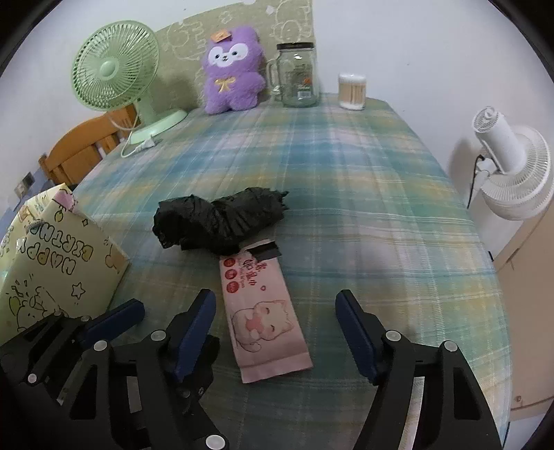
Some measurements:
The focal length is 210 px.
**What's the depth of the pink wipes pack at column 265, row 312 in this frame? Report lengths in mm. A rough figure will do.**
118 millimetres

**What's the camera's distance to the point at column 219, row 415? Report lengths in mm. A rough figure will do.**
88 millimetres

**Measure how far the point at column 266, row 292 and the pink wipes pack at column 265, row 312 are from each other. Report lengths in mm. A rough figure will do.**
13 millimetres

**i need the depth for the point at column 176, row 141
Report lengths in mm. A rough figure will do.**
335 millimetres

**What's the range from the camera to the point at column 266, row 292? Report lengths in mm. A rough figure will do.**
126 millimetres

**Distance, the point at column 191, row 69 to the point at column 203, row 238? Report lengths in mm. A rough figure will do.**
540 millimetres

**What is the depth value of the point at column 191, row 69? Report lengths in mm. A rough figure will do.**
396 millimetres

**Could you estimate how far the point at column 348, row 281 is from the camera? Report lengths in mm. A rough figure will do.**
134 millimetres

